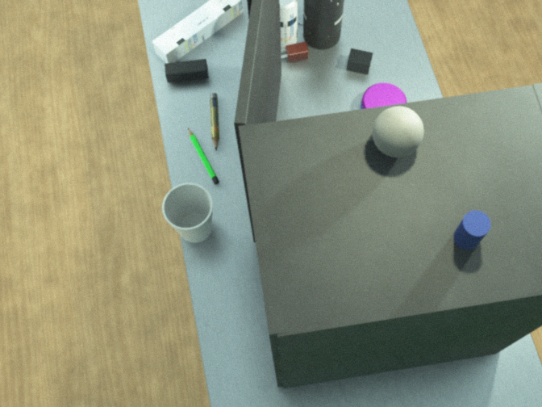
Which has the larger depth value, the cylinder at (472, 229) or the plug at (296, 52)? the plug
How much distance separates the camera from the block at (186, 70)? 128.8 cm
What's the distance from my viewpoint to point (499, 271)? 70.5 cm
Find the distance between point (203, 32) and the camera. 132.6 cm
Identify the one closer to the camera: the ball at (398, 132) or point (236, 15). the ball at (398, 132)
